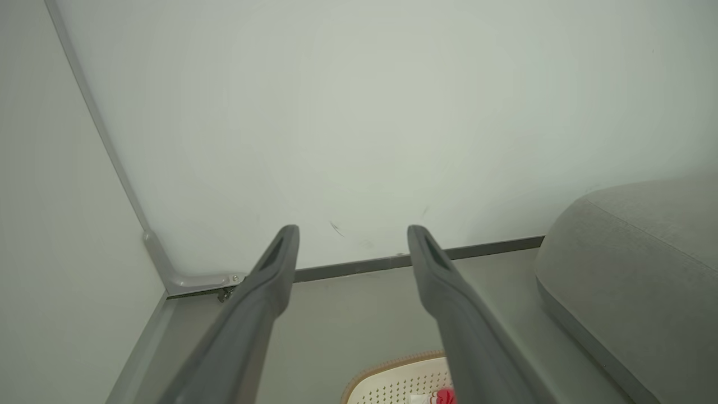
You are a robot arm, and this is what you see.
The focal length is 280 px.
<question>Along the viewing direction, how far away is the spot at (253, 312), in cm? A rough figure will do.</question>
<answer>Close to 7 centimeters.</answer>
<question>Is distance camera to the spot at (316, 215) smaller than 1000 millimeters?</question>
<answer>Yep.</answer>
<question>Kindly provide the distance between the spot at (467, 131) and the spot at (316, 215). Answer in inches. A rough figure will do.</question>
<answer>19 inches or so.</answer>
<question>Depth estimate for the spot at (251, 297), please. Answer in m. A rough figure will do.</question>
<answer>I'd say 0.07 meters.</answer>
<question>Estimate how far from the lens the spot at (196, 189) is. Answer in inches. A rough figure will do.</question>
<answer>Looks like 28 inches.</answer>
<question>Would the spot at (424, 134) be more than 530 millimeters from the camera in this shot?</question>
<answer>Yep.</answer>
